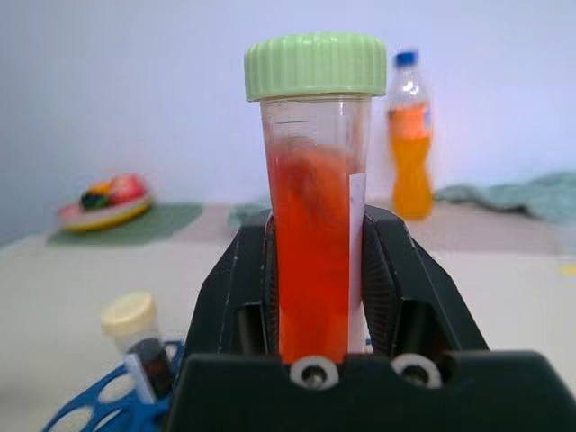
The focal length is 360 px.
(1) distance the point at (315, 268) and the point at (318, 54)
Answer in cm. Digits only.
Solution: 4.9
(2) Which object lies further away from the lens, the point at (318, 54) or the point at (408, 49)?
Solution: point at (408, 49)
(3) How far into the scene is the point at (526, 173), counting from the camera, in cm? Digits only.
Solution: 55.4
(4) Tell me whether the point at (346, 111) is closer to the camera than the point at (45, 147). Write 1 for yes and 0 for no.
Solution: 1
(5) how far away is the point at (315, 268) from the camera in this shot
Answer in cm. Digits only.
Solution: 8.8
(6) What's the camera depth reading for the point at (298, 144), in cm? Digits only.
Solution: 8.1
